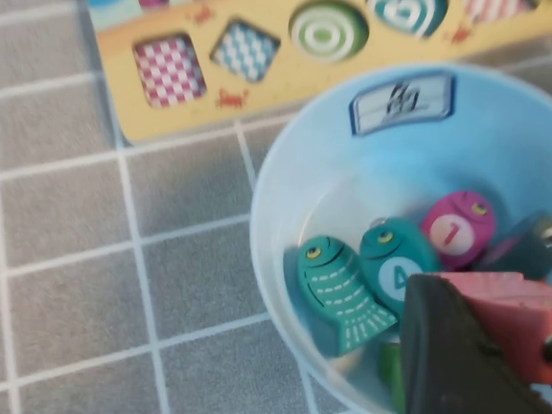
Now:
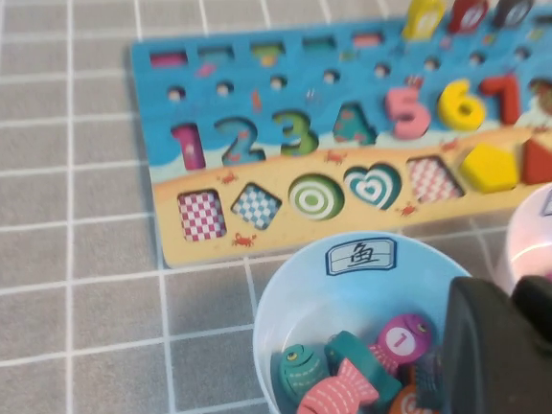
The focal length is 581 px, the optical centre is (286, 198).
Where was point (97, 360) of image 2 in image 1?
[42, 280]
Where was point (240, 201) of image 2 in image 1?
[222, 46]
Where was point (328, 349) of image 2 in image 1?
[364, 239]
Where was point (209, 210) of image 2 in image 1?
[180, 62]
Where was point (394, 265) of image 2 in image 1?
[451, 112]
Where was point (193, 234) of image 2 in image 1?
[160, 97]
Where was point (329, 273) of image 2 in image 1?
[356, 133]
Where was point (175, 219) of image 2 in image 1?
[133, 79]
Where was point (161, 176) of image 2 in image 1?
[107, 21]
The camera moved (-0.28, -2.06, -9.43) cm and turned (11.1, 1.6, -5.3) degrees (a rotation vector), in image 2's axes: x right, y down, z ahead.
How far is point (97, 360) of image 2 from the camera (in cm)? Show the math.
Same point in image 1: (42, 280)
Lens distortion: small
Without the rotation = (42, 280) rotated by (-11.1, -1.6, 5.3) degrees = (-1, 376)
Parallax in x = -1 - 97 = -98 px
Pixels from centre = -1 - 286 = -287 px
Depth = (focal length * move right - pixels from centre * move ahead) / parallax = (581 * (-0.28) - (-287) * (-9.43)) / (-98) = (-162.68 - 2706.41) / (-98) = -2869.09 / (-98) = 29.3 cm
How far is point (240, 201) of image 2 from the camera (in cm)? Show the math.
Same point in image 1: (222, 46)
Lens distortion: small
Without the rotation = (222, 46) rotated by (-11.1, -1.6, 5.3) degrees = (217, 156)
Parallax in y = 156 - 201 = -45 px
Pixels from centre = 156 - 198 = -42 px
Depth = (focal length * move down - pixels from centre * move ahead) / parallax = (581 * (-2.06) - (-42) * (-9.43)) / (-45) = (-1196.86 - 396.06) / (-45) = -1592.92 / (-45) = 35.4 cm
